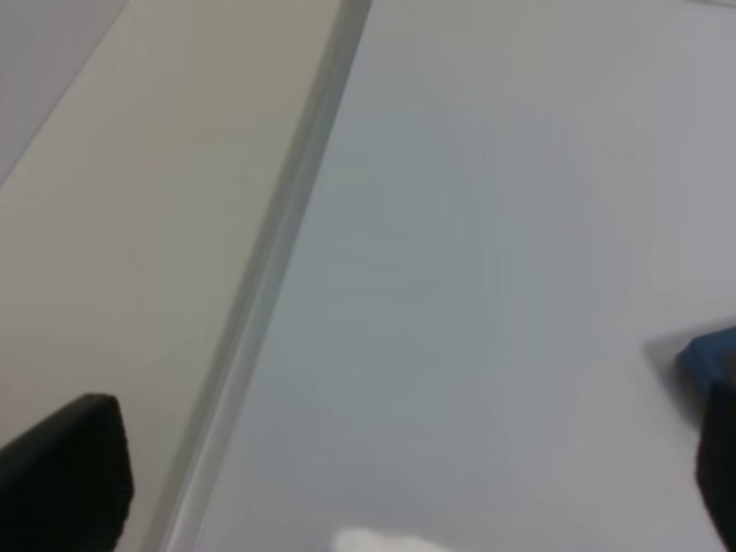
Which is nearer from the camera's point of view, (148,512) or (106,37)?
(148,512)

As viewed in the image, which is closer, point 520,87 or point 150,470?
point 150,470

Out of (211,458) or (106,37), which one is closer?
(211,458)

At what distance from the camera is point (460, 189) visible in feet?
1.504

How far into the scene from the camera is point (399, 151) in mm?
475

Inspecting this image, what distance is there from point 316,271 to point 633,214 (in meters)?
0.206

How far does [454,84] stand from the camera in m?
0.510

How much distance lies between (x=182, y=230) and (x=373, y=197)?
0.405 feet

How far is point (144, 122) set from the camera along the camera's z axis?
1.621 ft

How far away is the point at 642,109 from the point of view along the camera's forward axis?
0.495 metres

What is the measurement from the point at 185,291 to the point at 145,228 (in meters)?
0.056

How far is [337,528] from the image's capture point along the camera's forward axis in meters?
0.345

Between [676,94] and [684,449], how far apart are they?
261mm

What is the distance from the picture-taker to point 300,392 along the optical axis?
384 mm

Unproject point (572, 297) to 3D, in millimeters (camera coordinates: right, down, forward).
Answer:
(123, 15, 422)

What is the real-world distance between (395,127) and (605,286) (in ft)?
0.582

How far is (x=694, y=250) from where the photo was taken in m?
0.440

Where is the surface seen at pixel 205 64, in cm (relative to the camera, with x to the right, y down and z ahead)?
(-12.0, -15.4, 52.5)

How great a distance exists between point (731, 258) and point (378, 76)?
0.267 meters

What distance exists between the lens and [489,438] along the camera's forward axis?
369mm

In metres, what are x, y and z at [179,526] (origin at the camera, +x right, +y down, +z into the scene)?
(-0.093, 0.126, 0.350)
